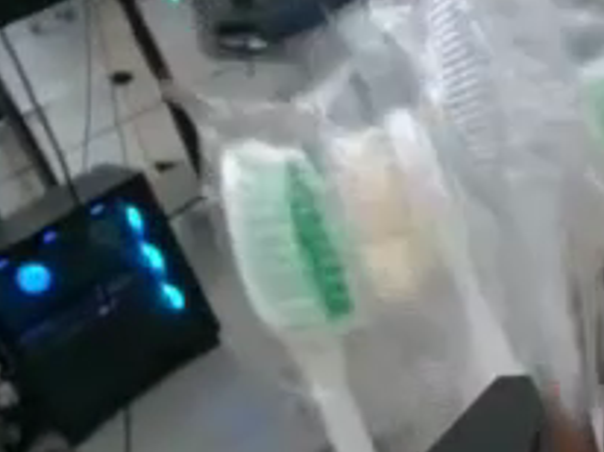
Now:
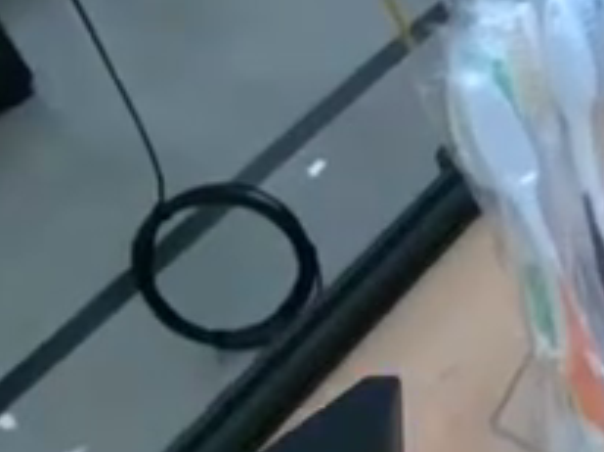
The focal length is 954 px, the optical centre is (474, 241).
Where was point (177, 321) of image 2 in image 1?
out of view
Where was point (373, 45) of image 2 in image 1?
hidden
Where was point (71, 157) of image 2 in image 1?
[244, 406]
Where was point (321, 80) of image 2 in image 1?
hidden
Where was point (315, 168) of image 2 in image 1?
hidden
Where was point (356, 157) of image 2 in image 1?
hidden
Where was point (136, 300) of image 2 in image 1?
out of view
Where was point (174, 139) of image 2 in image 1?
hidden
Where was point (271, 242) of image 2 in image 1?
out of view
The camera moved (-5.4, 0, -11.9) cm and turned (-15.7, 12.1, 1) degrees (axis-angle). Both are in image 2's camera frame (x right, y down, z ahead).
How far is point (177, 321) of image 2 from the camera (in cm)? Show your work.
Same point in image 1: out of view, so can't triangulate
Depth ≈ 157.4 cm
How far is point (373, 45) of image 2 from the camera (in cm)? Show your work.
Same point in image 1: hidden, so can't triangulate
Depth ≈ 215.6 cm
